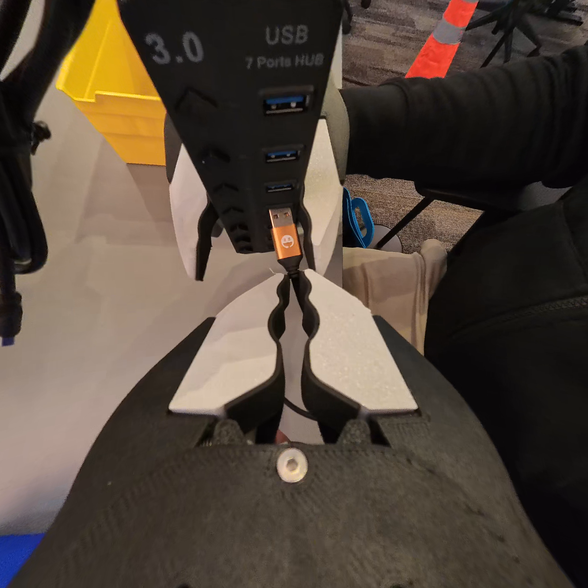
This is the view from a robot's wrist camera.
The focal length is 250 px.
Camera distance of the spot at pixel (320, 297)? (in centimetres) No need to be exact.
10 cm or so.
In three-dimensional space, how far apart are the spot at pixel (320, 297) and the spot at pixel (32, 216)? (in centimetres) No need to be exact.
roughly 11 cm
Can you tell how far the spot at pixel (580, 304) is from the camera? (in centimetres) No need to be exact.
Roughly 18 cm.
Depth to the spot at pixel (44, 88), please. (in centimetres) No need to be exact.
I'd estimate 6 cm.
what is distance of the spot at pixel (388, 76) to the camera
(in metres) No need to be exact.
The depth is 1.57 m.
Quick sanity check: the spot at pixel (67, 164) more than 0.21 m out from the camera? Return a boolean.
True
